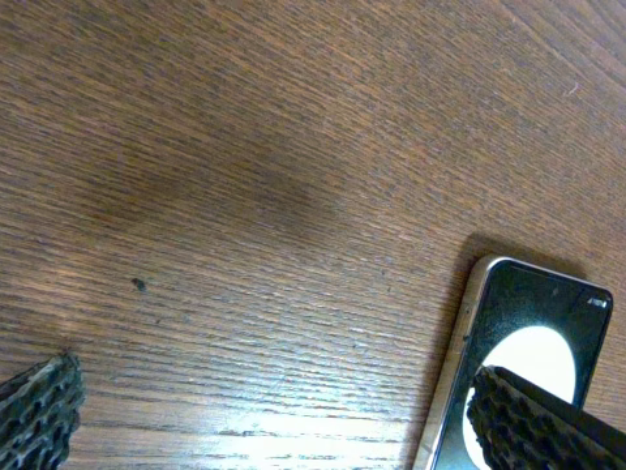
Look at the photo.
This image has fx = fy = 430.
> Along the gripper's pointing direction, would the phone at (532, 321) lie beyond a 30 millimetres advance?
Yes.
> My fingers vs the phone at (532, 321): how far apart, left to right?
Right 8.8 centimetres.
